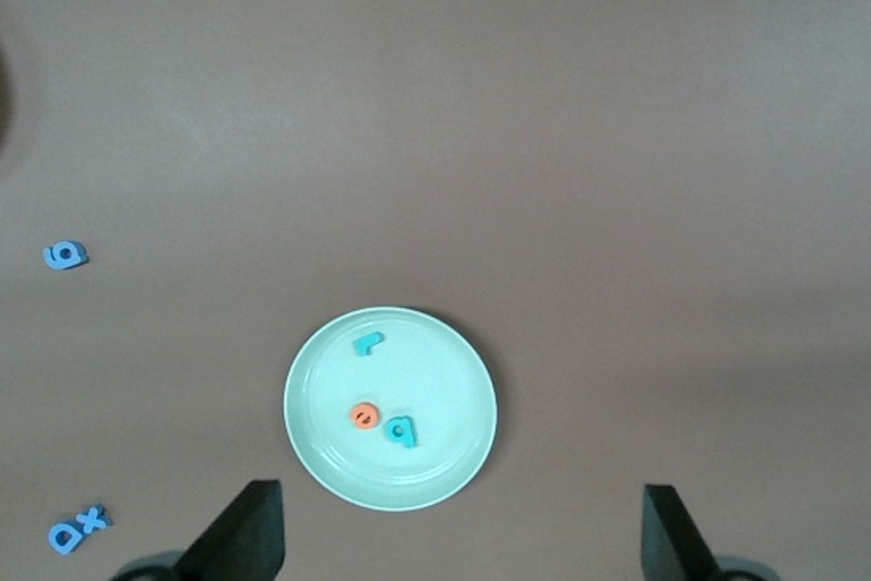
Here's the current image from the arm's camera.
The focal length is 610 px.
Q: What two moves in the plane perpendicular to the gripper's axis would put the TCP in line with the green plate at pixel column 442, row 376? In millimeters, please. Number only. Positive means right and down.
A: -48, 83
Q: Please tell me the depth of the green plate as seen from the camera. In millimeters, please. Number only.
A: 577
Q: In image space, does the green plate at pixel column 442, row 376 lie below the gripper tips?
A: no
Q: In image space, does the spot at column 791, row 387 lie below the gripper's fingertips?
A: no
